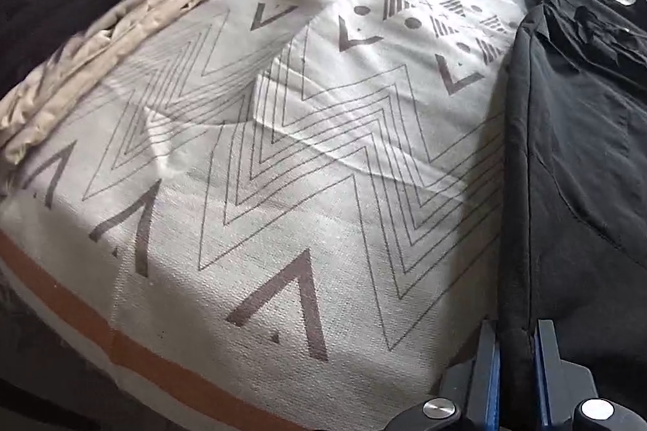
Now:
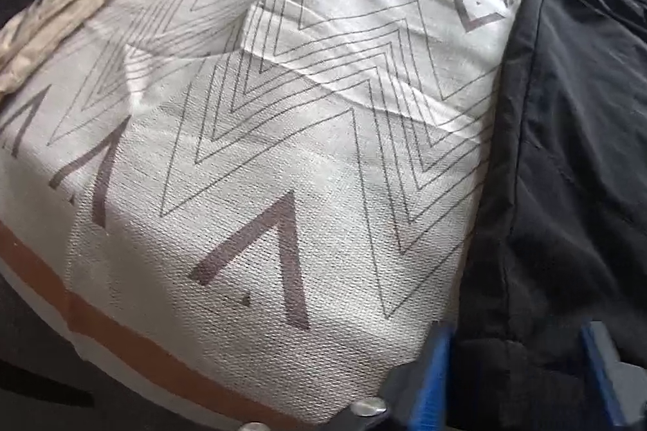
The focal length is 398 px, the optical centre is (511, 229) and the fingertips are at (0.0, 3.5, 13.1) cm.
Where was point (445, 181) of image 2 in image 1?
[433, 236]
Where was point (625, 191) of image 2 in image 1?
[607, 217]
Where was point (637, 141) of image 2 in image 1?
[612, 177]
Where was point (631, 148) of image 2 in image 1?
[608, 183]
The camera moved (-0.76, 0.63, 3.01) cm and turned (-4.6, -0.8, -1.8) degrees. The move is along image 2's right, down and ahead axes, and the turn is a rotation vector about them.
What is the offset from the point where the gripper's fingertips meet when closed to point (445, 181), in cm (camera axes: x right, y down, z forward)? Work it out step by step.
In image 1: (433, 236)
Lens distortion: small
Without the rotation = (433, 236) rotated by (4.6, 0.8, 1.8) degrees = (439, 202)
Shift in y = 202 − 181 = 21 px
Pixels from centre = 202 − 229 = -27 px
Depth = (focal length × move down − pixels from centre × move ahead) / shift = (398 × 0.63 − (-27) × 3.01) / 21 = (250.74 − (-81.27)) / 21 = 332.01 / 21 = 15.8 cm
Right of the camera = (x − centre x) × depth / focal length = (445 − 511) × 15.8 / 398 = -2.6 cm
Down from the camera = (y − centre y) × depth / focal length = (181 − 229) × 15.8 / 398 = -1.9 cm
Offset = (right, down, depth) − fingertips = (-2.6, -1.9, 15.8) − (0.0, 3.5, 13.1) = (-2.6, -5.4, 2.7) cm
Is that point where the fingertips would close? no
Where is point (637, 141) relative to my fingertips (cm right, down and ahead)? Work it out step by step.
In image 1: (612, 177)
Lens distortion: too large to triangulate
Depth ≈ 21.3 cm
Right of the camera ≈ 7.1 cm
Down from the camera ≈ -5.0 cm
Offset = (right, down, depth) − fingertips = (7.1, -5.0, 21.3) − (0.0, 3.5, 13.1) = (7.1, -8.5, 8.2) cm
Is that point where the fingertips would close? no
